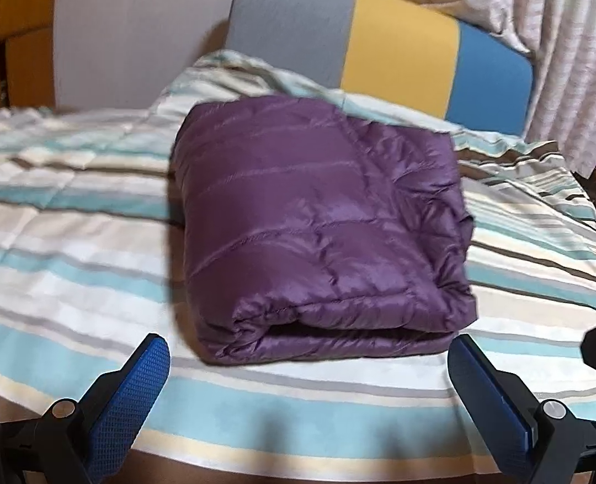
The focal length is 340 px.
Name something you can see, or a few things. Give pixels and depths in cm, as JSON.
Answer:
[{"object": "headboard", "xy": [398, 52], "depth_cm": 93.9}, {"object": "striped bedspread", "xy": [33, 228], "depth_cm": 28.4}]

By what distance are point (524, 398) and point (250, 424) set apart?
0.556ft

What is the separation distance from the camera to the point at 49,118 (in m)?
0.472

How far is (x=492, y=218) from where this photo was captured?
48.4cm

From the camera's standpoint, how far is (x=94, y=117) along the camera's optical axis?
1.610 ft

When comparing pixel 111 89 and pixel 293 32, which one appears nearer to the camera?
pixel 293 32

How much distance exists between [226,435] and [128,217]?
0.238m

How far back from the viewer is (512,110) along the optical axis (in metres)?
1.044

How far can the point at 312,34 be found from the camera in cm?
91.1

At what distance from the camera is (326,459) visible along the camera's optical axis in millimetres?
180

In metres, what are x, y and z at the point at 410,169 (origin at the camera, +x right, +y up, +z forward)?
(0.106, 0.069, 0.305)

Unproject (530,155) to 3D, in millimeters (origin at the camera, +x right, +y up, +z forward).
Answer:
(799, 300, 956)

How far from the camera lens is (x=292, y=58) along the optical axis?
3.087 feet

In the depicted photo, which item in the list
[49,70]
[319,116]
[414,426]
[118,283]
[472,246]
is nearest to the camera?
[414,426]

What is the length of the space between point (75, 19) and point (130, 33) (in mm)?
329

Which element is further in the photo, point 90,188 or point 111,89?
point 111,89

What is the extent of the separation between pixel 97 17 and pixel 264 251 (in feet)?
5.155

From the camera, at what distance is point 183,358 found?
0.720 ft
